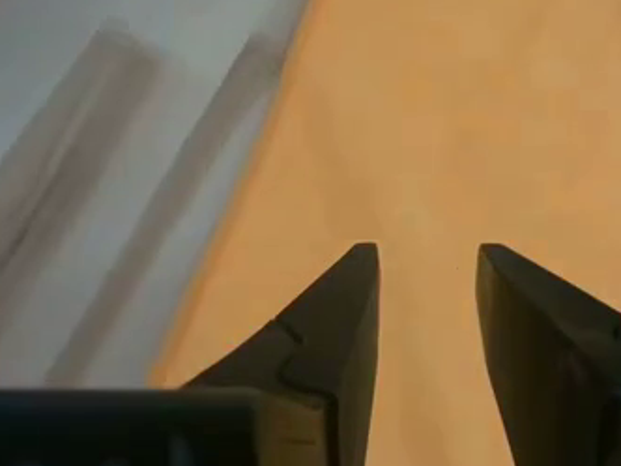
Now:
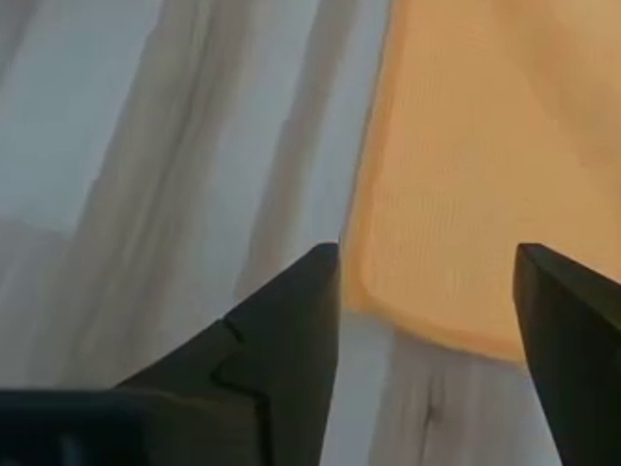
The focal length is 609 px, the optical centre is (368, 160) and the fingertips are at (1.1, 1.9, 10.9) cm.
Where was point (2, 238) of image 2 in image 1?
out of view
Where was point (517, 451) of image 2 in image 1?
out of view
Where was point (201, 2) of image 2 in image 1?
[64, 134]
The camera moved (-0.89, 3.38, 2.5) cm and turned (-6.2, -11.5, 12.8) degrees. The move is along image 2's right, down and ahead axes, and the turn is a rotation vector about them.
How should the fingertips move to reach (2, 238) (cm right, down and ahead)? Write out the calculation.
Same point in image 1: out of view, so can't triangulate
Depth by eye ≈ 15.3 cm
Right of the camera = (x - centre x) × depth / focal length = (2 - 368) × 15.3 / 609 = -9.2 cm
Down from the camera = (y - centre y) × depth / focal length = (238 - 160) × 15.3 / 609 = 2.0 cm
Offset = (right, down, depth) - fingertips = (-9.2, 2.0, 15.3) - (1.1, 1.9, 10.9) = (-10.3, 0.1, 4.4) cm
Between the fingers? no
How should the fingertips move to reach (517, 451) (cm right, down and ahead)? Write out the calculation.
Same point in image 1: out of view, so can't triangulate
Depth by eye ≈ 15.4 cm
Right of the camera = (x - centre x) × depth / focal length = (517 - 368) × 15.4 / 609 = 3.8 cm
Down from the camera = (y - centre y) × depth / focal length = (451 - 160) × 15.4 / 609 = 7.4 cm
Offset = (right, down, depth) - fingertips = (3.8, 7.4, 15.4) - (1.1, 1.9, 10.9) = (2.7, 5.5, 4.5) cm
Between the fingers? no
